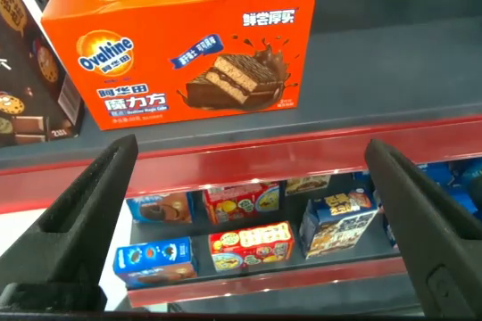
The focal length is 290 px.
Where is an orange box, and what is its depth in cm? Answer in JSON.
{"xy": [172, 61], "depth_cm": 21.8}
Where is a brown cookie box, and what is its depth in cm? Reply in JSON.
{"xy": [12, 99], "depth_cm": 22.5}
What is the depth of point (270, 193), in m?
0.617
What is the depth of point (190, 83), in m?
0.235
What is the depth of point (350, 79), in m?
0.280
